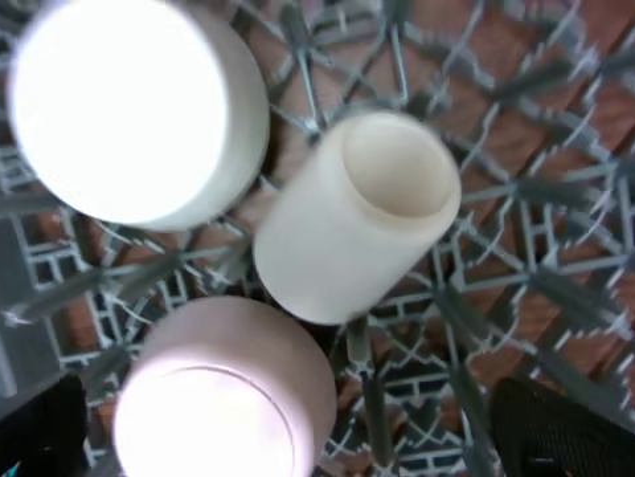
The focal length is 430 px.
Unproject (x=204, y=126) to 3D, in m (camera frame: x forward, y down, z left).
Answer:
(0.171, -0.045, 0.046)

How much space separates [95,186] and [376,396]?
0.632 ft

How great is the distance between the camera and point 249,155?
7.85 inches

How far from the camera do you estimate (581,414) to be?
0.074 m

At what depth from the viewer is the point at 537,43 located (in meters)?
0.238

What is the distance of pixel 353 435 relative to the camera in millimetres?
265

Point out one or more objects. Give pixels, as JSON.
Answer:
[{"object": "white cup", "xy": [352, 232]}]

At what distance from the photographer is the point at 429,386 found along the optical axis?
26.7 centimetres

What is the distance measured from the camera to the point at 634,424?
10.14 inches

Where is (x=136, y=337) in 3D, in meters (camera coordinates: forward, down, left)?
(0.276, 0.065, 0.120)

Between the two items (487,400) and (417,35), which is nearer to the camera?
(417,35)

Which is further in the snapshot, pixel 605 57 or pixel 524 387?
pixel 605 57

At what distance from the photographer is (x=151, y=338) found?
22.0cm

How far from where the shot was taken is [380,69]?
244mm

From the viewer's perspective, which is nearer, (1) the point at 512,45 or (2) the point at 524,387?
(2) the point at 524,387

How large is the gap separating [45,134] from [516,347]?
0.888 ft

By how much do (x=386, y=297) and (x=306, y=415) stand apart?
0.305 feet
